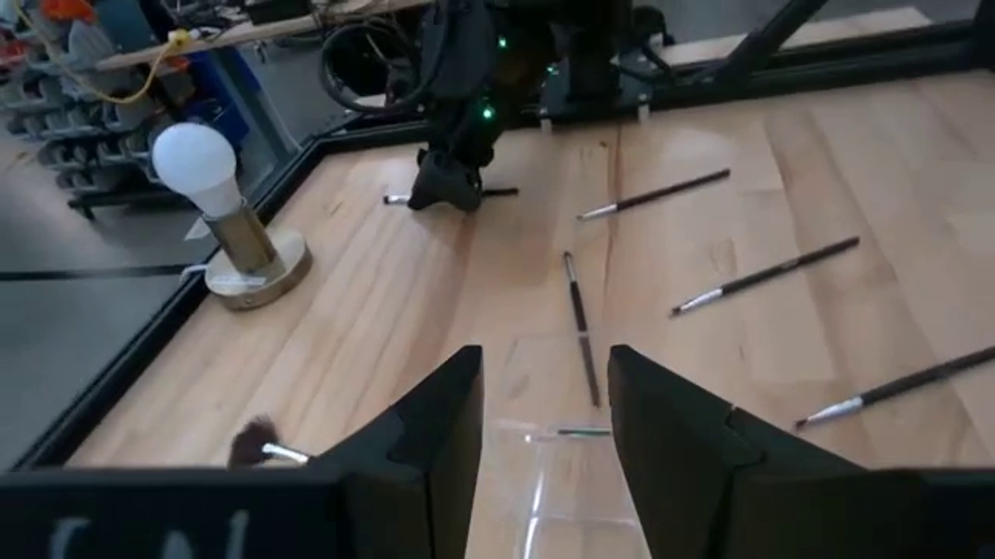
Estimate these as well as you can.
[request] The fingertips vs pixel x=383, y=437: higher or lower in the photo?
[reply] higher
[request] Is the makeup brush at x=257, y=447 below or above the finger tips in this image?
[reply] below
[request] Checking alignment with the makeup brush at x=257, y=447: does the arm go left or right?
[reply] left
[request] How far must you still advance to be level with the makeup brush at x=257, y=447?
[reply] about 183 mm
